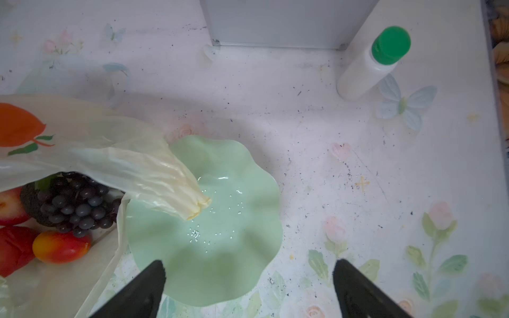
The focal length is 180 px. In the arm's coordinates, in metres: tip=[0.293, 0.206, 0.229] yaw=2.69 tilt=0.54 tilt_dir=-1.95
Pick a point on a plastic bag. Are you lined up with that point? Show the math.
Plastic bag: at (59, 134)
Going straight down, the gripper lands at: (253, 208)
Offset right in the picture ~ -0.211 m
Offset up in the picture ~ 0.094 m
Picture right, in the arm's axes = (cos(yaw), sin(yaw)) = (cos(2.69), sin(2.69)) = (-0.900, 0.436)
Picture up, in the arm's axes = (-sin(yaw), cos(yaw)) = (-0.436, -0.900)
Move = offset right * picture right + offset up * picture up = -0.211 * (-0.900, 0.436) + 0.094 * (-0.436, -0.900) = (0.149, -0.177) m
New position = tip + move = (0.293, 0.206) + (0.149, -0.177) = (0.442, 0.029) m
Distance to move = sqrt(0.149**2 + (-0.177)**2) = 0.231 m
Lined up (within 0.02 m)? 0.231 >= 0.02, so no
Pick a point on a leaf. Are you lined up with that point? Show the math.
Leaf: at (417, 282)
Going straight down, the gripper lands at: (253, 208)
Offset right in the picture ~ 0.280 m
Offset up in the picture ~ -0.117 m
Picture right, in the arm's axes = (cos(yaw), sin(yaw)) = (cos(2.69), sin(2.69)) = (-0.900, 0.436)
Picture up, in the arm's axes = (-sin(yaw), cos(yaw)) = (-0.436, -0.900)
Move = offset right * picture right + offset up * picture up = 0.280 * (-0.900, 0.436) + (-0.117) * (-0.436, -0.900) = (-0.201, 0.227) m
New position = tip + move = (0.293, 0.206) + (-0.201, 0.227) = (0.092, 0.433) m
Distance to move = sqrt((-0.201)**2 + 0.227**2) = 0.303 m
Lined up (within 0.02 m)? 0.303 >= 0.02, so no
